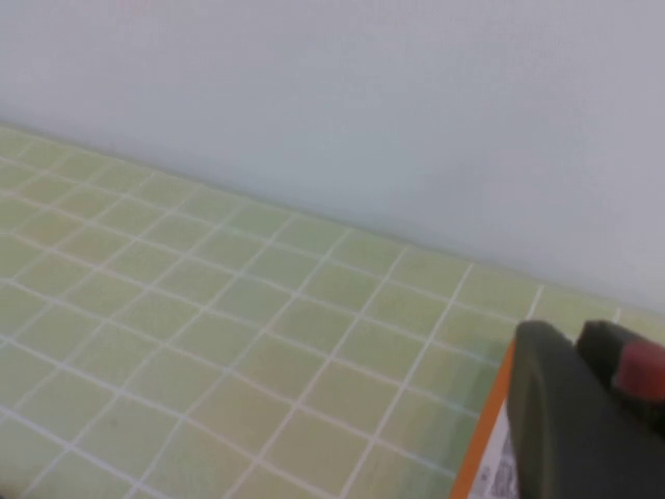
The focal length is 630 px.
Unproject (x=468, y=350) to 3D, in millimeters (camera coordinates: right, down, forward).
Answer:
(86, 56, 376)

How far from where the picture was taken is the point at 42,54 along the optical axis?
55.6 cm

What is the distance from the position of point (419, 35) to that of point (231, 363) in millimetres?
225

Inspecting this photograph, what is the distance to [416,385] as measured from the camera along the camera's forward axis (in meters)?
0.358

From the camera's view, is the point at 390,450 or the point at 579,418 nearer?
the point at 579,418

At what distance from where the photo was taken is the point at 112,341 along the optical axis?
39.6 centimetres

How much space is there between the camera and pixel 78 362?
15.14 inches

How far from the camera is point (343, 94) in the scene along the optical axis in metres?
0.425

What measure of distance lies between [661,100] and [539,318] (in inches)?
5.61

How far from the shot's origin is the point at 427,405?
34.7 centimetres

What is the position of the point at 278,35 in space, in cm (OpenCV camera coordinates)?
(-3.0, -14.8, 42.1)

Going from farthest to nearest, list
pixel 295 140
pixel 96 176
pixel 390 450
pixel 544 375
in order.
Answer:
pixel 96 176 > pixel 295 140 > pixel 390 450 > pixel 544 375

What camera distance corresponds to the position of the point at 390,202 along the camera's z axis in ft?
1.518

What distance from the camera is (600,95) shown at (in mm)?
344

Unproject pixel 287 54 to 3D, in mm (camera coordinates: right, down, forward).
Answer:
(-25, -137, 427)

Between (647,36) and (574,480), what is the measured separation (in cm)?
31.6

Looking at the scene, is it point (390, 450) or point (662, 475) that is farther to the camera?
point (390, 450)

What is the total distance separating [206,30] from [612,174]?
287 millimetres

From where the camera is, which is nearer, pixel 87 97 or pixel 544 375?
pixel 544 375

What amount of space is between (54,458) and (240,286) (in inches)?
6.12

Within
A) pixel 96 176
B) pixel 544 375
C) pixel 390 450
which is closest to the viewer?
pixel 544 375

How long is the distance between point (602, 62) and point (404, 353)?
0.632ft

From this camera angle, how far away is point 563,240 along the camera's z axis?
41.1 centimetres
